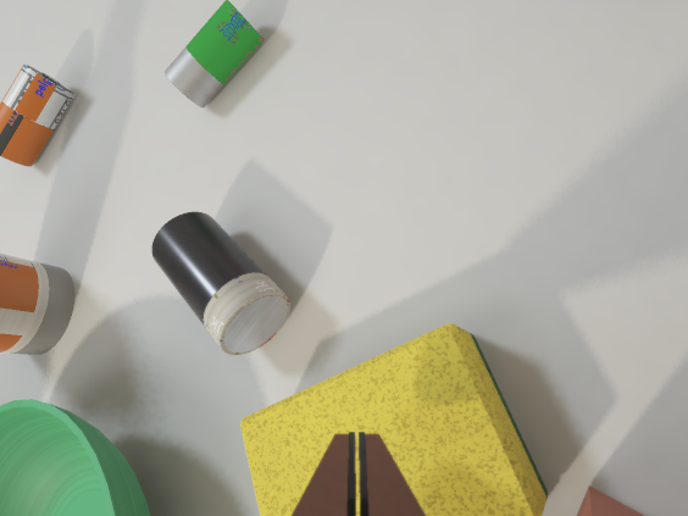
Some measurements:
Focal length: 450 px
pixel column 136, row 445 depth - 22 centimetres
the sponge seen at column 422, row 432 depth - 13 centimetres
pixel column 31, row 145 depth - 31 centimetres
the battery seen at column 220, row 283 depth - 17 centimetres
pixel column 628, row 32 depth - 16 centimetres
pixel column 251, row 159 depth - 23 centimetres
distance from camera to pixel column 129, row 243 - 26 centimetres
